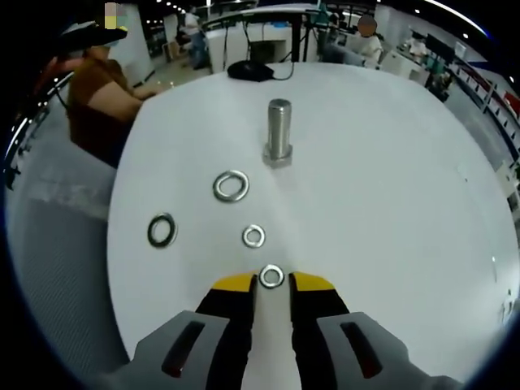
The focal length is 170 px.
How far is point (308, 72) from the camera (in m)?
0.322
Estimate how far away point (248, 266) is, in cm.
12.7
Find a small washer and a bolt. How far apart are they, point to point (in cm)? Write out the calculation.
Small washer: pixel (253, 236), depth ~ 13.9 cm
Bolt: pixel (278, 131), depth ~ 14.0 cm
Gap across the image ~ 9.1 cm
Depth gap = 14.0 - 13.9 = 0.1 cm
Distance = sqrt(gap across the image**2 + depth gap**2) = sqrt(9.1**2 + 0.1**2) = 9.1 cm
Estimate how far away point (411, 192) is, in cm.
15.4
